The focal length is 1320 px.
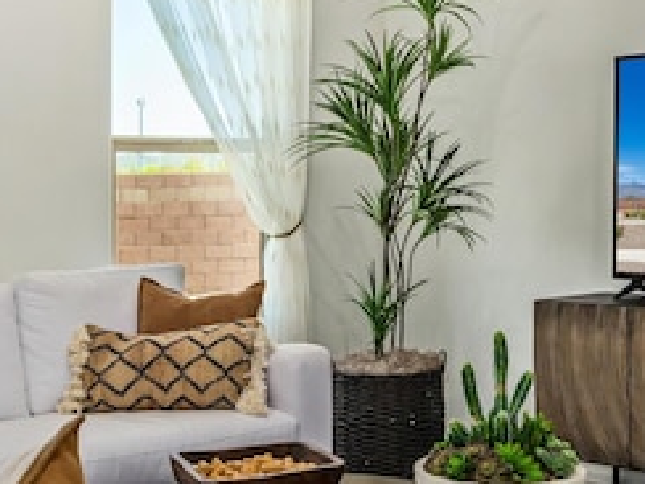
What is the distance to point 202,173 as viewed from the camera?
537 centimetres

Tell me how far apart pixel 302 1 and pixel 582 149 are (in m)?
1.35

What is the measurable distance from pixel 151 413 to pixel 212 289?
144 centimetres

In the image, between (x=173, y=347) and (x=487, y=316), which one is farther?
(x=487, y=316)

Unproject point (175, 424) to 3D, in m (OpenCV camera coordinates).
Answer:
(-0.43, 0.53, 3.90)

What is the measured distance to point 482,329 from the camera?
5.45 metres

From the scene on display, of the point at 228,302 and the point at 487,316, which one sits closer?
the point at 228,302

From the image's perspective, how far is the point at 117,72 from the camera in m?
5.11

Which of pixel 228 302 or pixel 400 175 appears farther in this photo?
pixel 400 175

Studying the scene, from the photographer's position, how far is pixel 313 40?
564 centimetres

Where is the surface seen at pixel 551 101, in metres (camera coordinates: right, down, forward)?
(0.90, -0.55, 5.17)

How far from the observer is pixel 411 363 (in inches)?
197

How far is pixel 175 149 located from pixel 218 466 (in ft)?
7.92

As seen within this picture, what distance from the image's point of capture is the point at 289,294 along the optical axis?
18.0ft

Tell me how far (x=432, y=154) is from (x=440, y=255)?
431 millimetres

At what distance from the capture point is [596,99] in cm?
501

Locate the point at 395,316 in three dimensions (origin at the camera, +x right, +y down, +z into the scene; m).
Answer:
(0.29, 0.30, 5.32)

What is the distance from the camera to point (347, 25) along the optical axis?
18.8 ft

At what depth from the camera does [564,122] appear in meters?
5.12

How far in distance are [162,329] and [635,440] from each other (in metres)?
1.60

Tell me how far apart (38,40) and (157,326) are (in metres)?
1.23
